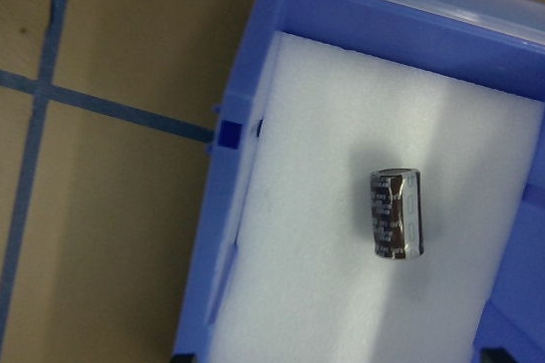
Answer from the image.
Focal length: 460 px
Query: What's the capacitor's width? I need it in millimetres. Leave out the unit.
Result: 30
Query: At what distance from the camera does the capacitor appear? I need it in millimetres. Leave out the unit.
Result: 279
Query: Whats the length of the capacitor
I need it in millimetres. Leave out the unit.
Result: 56
